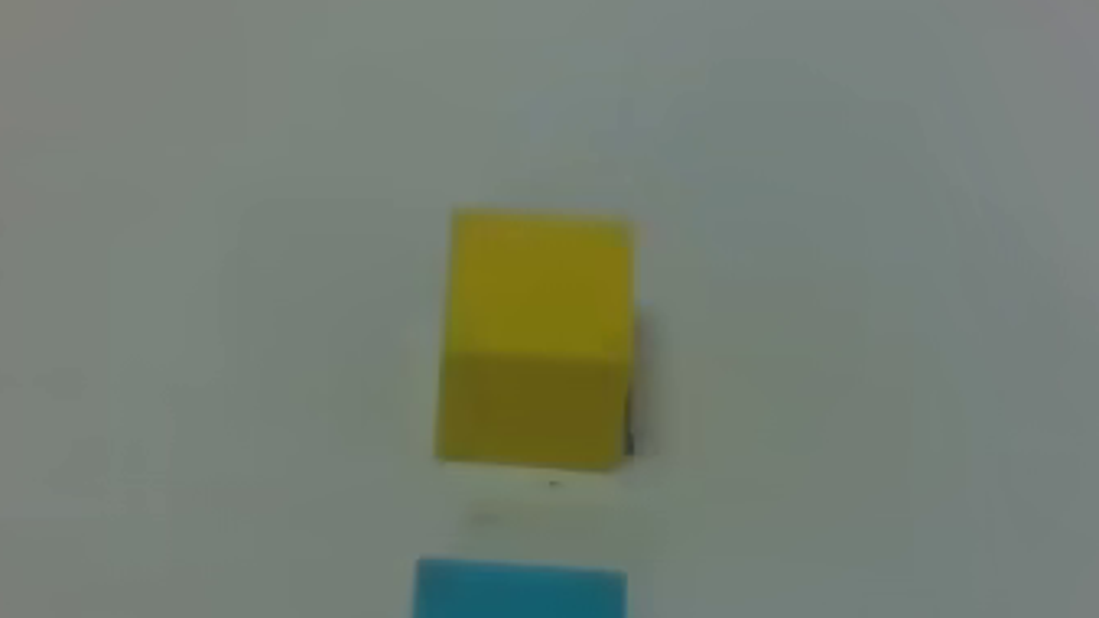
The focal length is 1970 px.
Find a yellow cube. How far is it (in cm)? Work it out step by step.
Position in the image: (538, 372)
Endpoints: (529, 463), (549, 220)
Apparent size = √((549 − 529)² + (463 − 220)²) = 244 px
Actual size ≈ 5.3 cm
Depth = focal length × actual size ÷ apparent size = 1970 × 5.3 ÷ 244 = 42.8 cm
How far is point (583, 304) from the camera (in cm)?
41.0
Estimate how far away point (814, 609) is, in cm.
41.7
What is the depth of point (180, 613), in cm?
40.6
